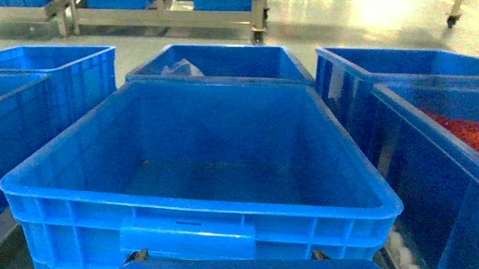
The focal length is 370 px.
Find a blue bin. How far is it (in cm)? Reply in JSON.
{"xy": [220, 173], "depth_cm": 67.6}
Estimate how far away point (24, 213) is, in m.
0.298
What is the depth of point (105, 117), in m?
0.513
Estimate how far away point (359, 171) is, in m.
0.334
